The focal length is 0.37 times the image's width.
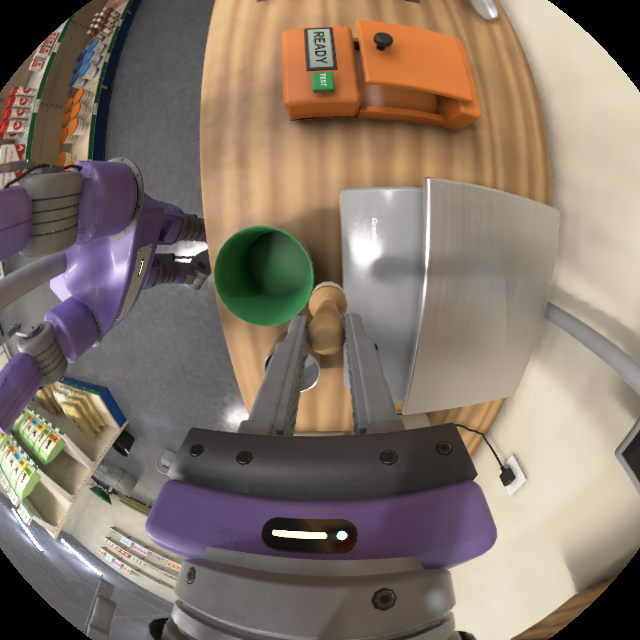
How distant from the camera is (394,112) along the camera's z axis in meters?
0.22

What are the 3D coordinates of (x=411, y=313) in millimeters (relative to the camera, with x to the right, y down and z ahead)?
(112, -8, 275)

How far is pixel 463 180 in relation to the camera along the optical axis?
27.2cm

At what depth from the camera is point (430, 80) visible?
150 millimetres

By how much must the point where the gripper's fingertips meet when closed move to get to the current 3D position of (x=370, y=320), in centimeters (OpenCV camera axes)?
(6.2, -0.3, 14.0)

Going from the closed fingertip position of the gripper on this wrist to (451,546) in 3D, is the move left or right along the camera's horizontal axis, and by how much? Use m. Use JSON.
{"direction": "right", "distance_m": 0.021}

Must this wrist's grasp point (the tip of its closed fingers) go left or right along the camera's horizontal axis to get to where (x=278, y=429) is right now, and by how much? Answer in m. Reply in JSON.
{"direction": "left", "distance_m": 0.019}

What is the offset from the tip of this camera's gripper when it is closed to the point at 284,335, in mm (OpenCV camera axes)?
(-61, 21, 203)

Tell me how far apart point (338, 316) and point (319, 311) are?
1.5 centimetres

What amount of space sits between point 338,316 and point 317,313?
1.5 centimetres

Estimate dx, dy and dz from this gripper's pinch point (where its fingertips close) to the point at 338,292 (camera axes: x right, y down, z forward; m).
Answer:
(0.011, -0.027, 0.031)

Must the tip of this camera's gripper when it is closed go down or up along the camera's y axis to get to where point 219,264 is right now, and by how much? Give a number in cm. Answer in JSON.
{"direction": "up", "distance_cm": 7.0}

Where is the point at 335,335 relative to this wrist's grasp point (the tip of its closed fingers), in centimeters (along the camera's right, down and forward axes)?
(0.5, 0.6, -2.1)

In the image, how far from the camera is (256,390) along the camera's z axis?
44.4cm

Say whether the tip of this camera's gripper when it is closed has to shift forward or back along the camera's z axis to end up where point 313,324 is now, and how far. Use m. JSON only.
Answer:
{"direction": "back", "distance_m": 0.020}

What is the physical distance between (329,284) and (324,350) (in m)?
0.08

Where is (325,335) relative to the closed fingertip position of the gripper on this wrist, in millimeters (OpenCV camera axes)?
(-1, 6, -21)

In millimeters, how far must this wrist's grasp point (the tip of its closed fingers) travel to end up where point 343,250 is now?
155

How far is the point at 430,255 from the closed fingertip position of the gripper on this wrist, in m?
0.15

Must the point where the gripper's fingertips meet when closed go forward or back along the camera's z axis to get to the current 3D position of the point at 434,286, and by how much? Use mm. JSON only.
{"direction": "forward", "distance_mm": 72}
